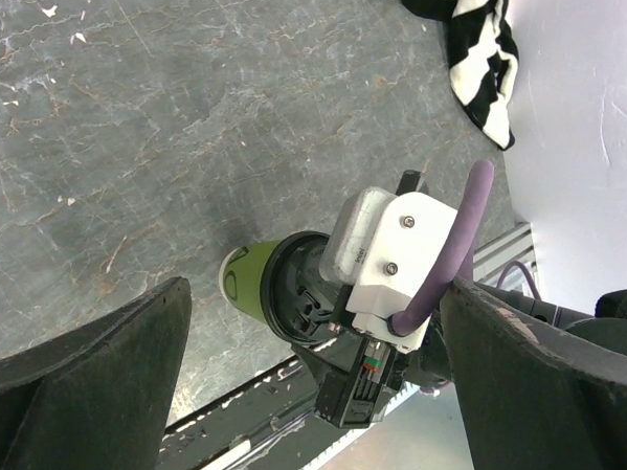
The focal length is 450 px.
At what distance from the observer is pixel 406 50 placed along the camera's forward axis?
0.58m

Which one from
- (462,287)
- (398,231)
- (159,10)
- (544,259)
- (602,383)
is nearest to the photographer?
(602,383)

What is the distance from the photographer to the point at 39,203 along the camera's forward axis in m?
0.34

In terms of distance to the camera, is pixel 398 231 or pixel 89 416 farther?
pixel 398 231

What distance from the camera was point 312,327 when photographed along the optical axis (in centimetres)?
34.3

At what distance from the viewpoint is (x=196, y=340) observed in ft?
1.36

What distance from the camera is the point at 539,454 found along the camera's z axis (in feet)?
0.27

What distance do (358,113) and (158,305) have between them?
455 millimetres

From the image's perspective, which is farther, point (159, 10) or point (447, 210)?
point (159, 10)

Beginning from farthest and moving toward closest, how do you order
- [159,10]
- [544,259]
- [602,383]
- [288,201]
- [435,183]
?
[544,259] → [435,183] → [288,201] → [159,10] → [602,383]

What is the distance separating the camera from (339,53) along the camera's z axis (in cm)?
51.4

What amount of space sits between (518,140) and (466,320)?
2.376 ft

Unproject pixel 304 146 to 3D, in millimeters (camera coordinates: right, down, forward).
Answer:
(-10, -95, 485)

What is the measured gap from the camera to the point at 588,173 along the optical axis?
0.69 m

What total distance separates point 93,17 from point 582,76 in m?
0.64

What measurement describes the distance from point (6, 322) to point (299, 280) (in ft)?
0.70

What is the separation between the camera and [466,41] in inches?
24.29

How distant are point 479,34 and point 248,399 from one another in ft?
1.84

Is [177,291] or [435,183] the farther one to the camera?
[435,183]

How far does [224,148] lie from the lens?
1.407ft

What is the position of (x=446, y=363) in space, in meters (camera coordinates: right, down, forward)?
(0.070, 0.067, 0.237)

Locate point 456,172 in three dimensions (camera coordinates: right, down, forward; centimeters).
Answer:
(20.8, -9.1, 65.2)

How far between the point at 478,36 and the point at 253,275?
49.1 centimetres
